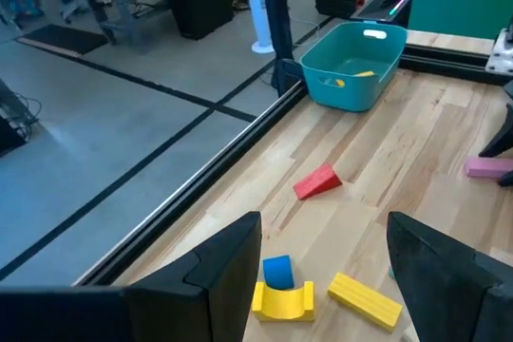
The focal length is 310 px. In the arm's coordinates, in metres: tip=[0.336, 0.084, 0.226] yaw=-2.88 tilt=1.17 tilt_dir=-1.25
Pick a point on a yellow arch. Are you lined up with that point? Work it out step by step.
Yellow arch: pixel (282, 299)
Where the gripper would land if it went straight down: below the picture
Offset right in the picture ≈ -0.056 m
Offset up in the picture ≈ 0.075 m
Picture right, in the arm's axes = (cos(yaw), sin(yaw)) = (cos(-2.88), sin(-2.88)) = (-0.966, -0.259)
Picture up, in the arm's axes = (-sin(yaw), cos(yaw)) = (0.259, -0.966)
Move = offset right × picture right + offset up × picture up = -0.056 × (-0.966, -0.259) + 0.075 × (0.259, -0.966) = (0.074, -0.058) m
New position = tip + move = (0.336, 0.084) + (0.074, -0.058) = (0.410, 0.026) m
Distance to move = √(0.074² + (-0.058)²) = 0.094 m
Lined up (within 0.02 m)? 0.094 ≥ 0.02, so no
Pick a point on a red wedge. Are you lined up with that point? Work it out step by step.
Red wedge: pixel (317, 182)
Where the gripper would land if it went straight down: below the picture
Offset right in the picture ≈ -0.013 m
Offset up in the picture ≈ 0.232 m
Picture right, in the arm's axes = (cos(yaw), sin(yaw)) = (cos(-2.88), sin(-2.88)) = (-0.966, -0.259)
Picture up, in the arm's axes = (-sin(yaw), cos(yaw)) = (0.259, -0.966)
Move = offset right × picture right + offset up × picture up = -0.013 × (-0.966, -0.259) + 0.232 × (0.259, -0.966) = (0.073, -0.221) m
New position = tip + move = (0.336, 0.084) + (0.073, -0.221) = (0.409, -0.137) m
Distance to move = √(0.073² + (-0.221)²) = 0.233 m
Lined up (within 0.02 m)? 0.233 ≥ 0.02, so no
